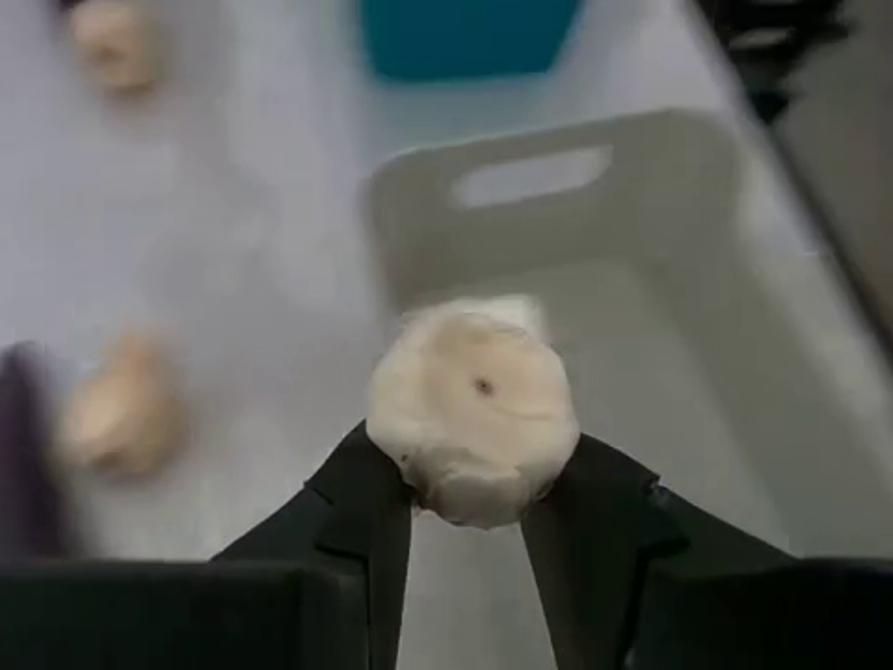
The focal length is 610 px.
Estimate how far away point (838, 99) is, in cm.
164.4
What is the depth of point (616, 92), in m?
0.337
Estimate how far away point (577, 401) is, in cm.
24.3
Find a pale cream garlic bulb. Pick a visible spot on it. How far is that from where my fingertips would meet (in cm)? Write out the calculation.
Where the fingertips would meet: pixel (463, 447), depth ~ 11.0 cm
Pale cream garlic bulb: pixel (473, 427), depth ~ 9.0 cm
Ahead = object depth - fingertip depth = 9.0 - 11.0 = -2.0 cm
Right of the fingertips ~ 0.0 cm
Down from the fingertips ~ -0.6 cm
Distance = sqrt(ahead**2 + right**2 + down**2) = sqrt((-2.0)**2 + 0.0**2 + (-0.6)**2) = 2.1 cm
